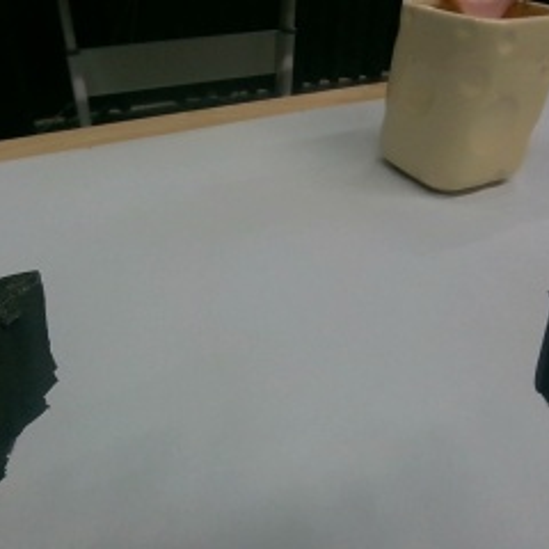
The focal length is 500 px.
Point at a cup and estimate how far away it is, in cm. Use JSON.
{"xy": [472, 97], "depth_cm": 29.9}
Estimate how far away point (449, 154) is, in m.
0.325
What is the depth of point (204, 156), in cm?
39.2
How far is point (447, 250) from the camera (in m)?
0.292
